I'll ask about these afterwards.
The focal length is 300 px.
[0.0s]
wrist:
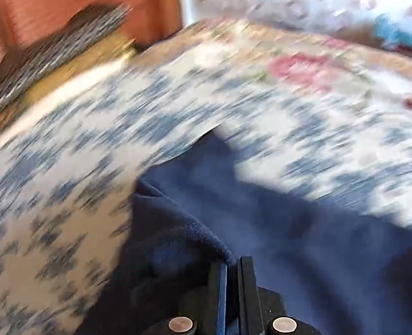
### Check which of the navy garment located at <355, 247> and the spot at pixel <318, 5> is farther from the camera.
spot at pixel <318, 5>

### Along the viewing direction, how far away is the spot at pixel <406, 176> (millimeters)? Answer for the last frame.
246

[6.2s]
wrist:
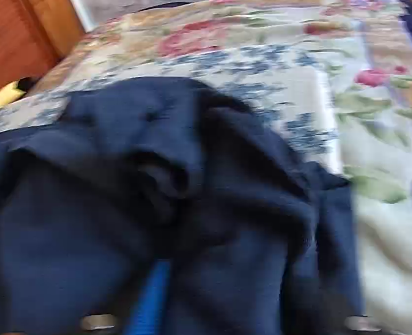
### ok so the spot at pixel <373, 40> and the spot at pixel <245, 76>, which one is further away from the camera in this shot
spot at pixel <373, 40>

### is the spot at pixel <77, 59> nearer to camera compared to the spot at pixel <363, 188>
no

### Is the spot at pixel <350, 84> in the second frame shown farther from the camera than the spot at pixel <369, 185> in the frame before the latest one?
yes

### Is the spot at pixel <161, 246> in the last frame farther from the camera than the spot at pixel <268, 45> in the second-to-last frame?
no

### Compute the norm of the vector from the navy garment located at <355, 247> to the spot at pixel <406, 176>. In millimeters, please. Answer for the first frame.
105

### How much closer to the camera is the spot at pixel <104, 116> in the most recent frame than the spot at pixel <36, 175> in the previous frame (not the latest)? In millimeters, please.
156

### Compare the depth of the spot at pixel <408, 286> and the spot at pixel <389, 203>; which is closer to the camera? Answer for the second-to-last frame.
spot at pixel <408, 286>

